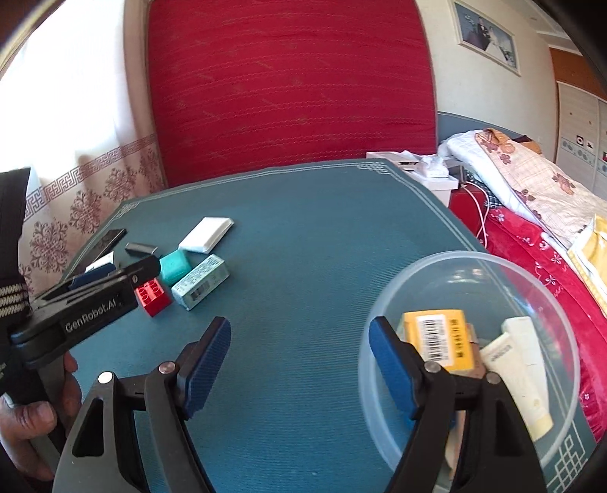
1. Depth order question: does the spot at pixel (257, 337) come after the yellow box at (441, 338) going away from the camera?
yes
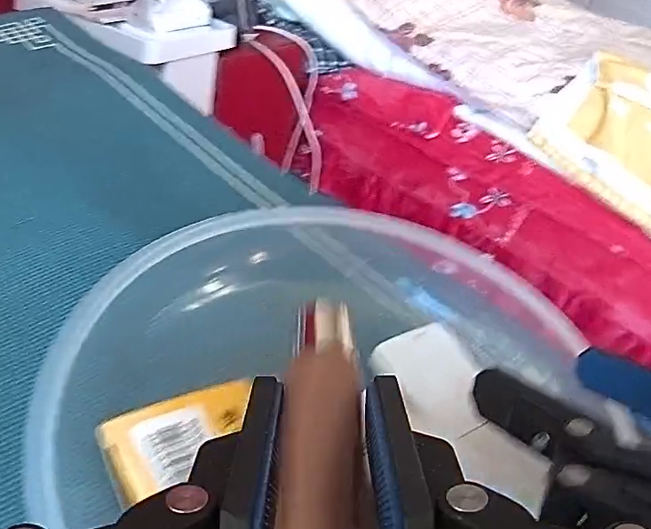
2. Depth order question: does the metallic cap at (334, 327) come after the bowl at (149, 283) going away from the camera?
no
